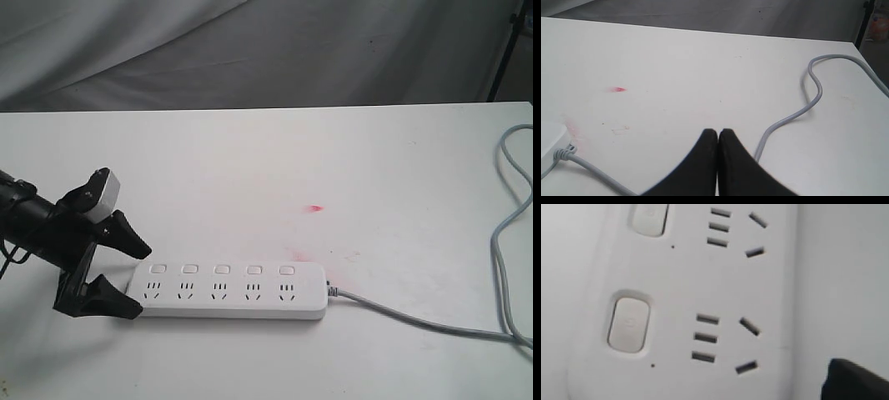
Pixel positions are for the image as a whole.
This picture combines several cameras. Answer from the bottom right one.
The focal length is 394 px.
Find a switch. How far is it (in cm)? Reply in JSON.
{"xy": [629, 325], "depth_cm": 12.4}
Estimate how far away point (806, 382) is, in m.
0.160
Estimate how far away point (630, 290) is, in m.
0.128
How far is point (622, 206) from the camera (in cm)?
13.9
